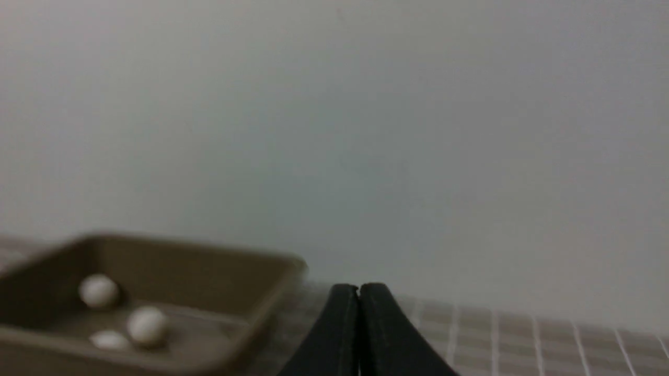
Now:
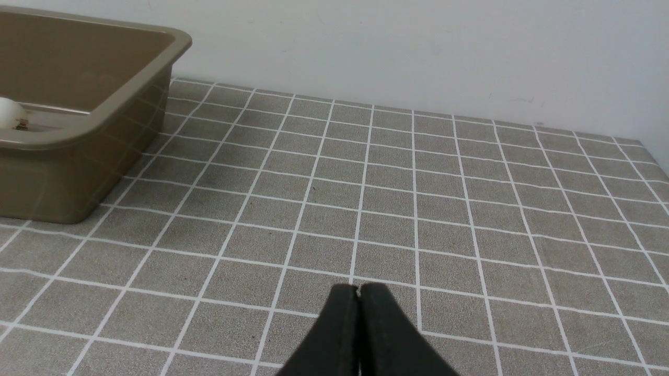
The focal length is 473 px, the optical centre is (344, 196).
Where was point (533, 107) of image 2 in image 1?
[616, 312]
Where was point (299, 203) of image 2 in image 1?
out of view
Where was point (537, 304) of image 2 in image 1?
out of view
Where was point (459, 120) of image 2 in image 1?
[542, 323]
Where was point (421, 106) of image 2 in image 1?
[503, 308]
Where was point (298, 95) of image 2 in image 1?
hidden
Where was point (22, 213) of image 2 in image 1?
out of view
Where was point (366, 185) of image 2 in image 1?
out of view
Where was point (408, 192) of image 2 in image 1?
out of view
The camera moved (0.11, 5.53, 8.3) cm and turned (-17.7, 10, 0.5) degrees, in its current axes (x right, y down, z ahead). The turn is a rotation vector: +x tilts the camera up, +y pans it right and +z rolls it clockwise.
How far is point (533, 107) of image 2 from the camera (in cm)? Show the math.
Match in image 1: (616, 312)
Lens distortion: small
Without the rotation = (616, 312) rotated by (17.7, -10, -0.5) degrees = (510, 158)
Disparity in y = 158 - 107 = 51 px
Pixels from centre = 158 - 196 = -38 px
Depth = (focal length * move down - pixels from centre * move ahead) / disparity = (473 * 5.53 - (-38) * 8.3) / 51 = (2615.69 - (-315.4)) / 51 = 2931.09 / 51 = 57.5 cm
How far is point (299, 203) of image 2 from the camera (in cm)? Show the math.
Match in image 1: out of view, so can't triangulate
Depth by eye ~ 41.2 cm
